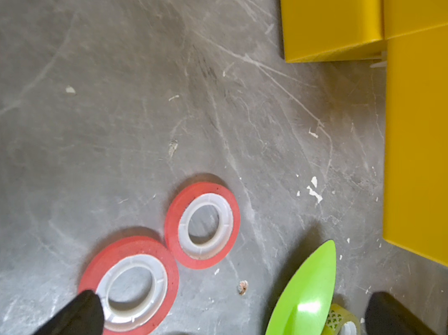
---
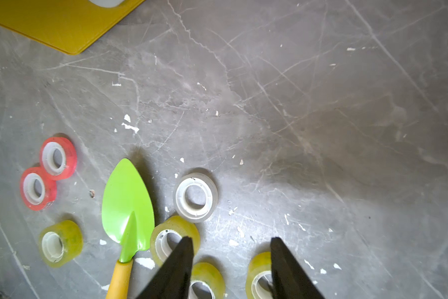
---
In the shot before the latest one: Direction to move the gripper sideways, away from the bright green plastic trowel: left.
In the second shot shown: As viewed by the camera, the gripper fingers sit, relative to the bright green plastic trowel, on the right.
